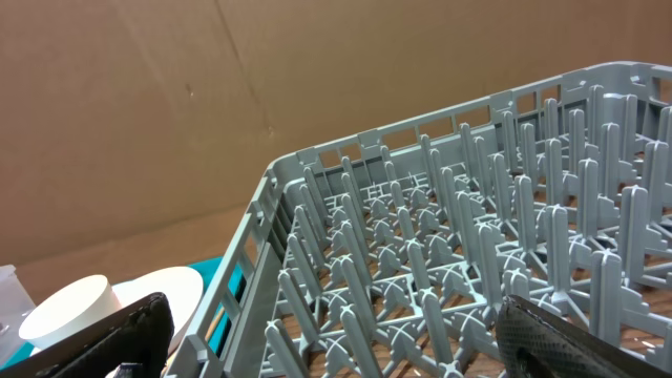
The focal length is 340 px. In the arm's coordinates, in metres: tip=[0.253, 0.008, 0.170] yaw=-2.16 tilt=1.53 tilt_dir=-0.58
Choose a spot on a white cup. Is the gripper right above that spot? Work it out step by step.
White cup: pixel (85, 300)
Spot straight below the gripper: below the image
Offset right in the image ≈ -0.278 m
Offset up in the image ≈ 0.170 m
Image right, in the arm's axes = (cos(yaw), sin(yaw)) = (cos(-2.16), sin(-2.16)) = (-0.556, -0.831)
Image up, in the arm's axes = (-sin(yaw), cos(yaw)) = (0.831, -0.556)
Move = offset right × image right + offset up × image up = -0.278 × (-0.556, -0.831) + 0.170 × (0.831, -0.556) = (0.296, 0.136) m
Goal = tip + move = (0.253, 0.008) + (0.296, 0.136) = (0.549, 0.144) m
Length of the move = √(0.296² + 0.136²) = 0.326 m
Lined up (within 0.02 m)? 0.326 ≥ 0.02, so no
